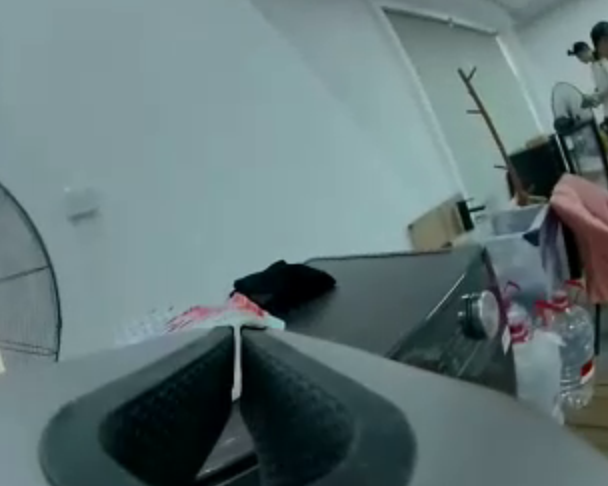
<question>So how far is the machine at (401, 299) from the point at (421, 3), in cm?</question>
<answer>313.8 cm</answer>
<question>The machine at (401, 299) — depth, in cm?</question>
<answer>42.9 cm</answer>
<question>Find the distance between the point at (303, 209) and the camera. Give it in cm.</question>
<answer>121.0 cm</answer>
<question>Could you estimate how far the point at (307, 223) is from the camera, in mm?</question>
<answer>1216 mm</answer>
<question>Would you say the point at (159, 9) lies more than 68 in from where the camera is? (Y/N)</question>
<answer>N</answer>
